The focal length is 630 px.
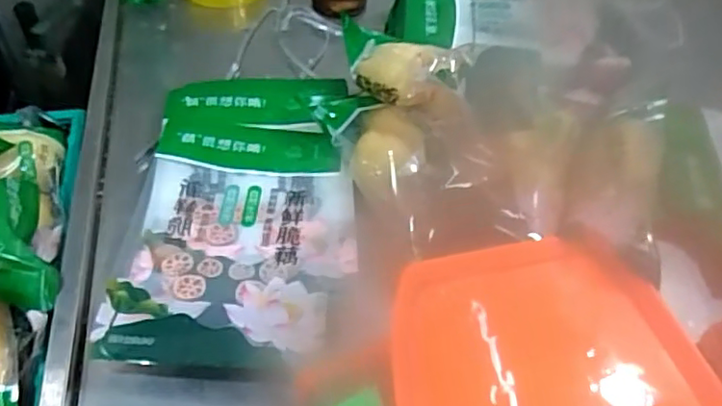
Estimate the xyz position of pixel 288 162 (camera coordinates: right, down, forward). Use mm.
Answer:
(-79, -44, 681)

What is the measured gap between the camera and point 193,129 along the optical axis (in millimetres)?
692

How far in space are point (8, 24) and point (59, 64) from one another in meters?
0.15

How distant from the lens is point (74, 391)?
52.9cm

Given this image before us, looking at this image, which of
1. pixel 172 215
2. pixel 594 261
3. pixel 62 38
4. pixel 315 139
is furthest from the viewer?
pixel 62 38

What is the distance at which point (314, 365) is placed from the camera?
51.7cm

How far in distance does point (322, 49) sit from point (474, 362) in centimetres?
57.8

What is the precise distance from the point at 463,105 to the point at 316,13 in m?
0.35

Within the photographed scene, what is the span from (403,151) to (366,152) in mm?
42

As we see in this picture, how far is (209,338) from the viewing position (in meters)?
0.53

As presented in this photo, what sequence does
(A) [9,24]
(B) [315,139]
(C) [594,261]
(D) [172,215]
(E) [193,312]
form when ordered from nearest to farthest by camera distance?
(C) [594,261] < (E) [193,312] < (D) [172,215] < (B) [315,139] < (A) [9,24]

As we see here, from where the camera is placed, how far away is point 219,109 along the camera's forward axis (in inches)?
28.19

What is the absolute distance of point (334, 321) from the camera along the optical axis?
0.55m

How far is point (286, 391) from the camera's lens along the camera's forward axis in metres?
0.52

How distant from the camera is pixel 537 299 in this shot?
1.520 ft

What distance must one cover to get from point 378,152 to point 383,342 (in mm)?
220

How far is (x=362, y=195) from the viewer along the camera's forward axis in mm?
648

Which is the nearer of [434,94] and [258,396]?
[258,396]

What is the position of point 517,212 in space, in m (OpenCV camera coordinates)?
(0.146, 0.009, 0.584)

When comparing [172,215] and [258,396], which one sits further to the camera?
[172,215]

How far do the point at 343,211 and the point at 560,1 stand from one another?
0.45m

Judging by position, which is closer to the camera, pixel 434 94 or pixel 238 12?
pixel 434 94

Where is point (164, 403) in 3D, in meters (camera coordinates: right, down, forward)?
(-0.167, 0.170, 0.531)
